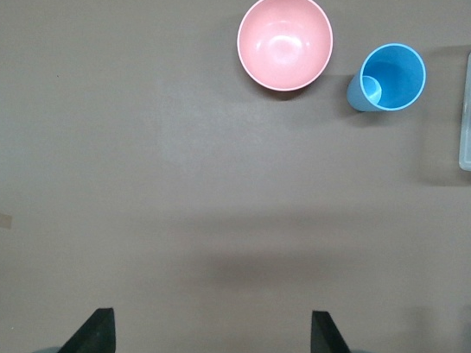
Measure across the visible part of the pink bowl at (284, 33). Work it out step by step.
Actual size ≈ 13.7 cm
Opposite edges: (237, 41), (332, 41)
Size in pixels = 332 − 237 = 95 px
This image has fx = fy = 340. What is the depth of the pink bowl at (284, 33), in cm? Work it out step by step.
Depth = focal length × actual size ÷ size in pixels = 340 × 13.7 ÷ 95 = 49.0 cm
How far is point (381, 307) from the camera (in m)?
0.57
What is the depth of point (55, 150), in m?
0.55
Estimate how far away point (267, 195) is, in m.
0.55
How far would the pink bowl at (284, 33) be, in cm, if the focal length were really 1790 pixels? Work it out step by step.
Depth = focal length × actual size ÷ size in pixels = 1790 × 13.7 ÷ 95 = 258.1 cm
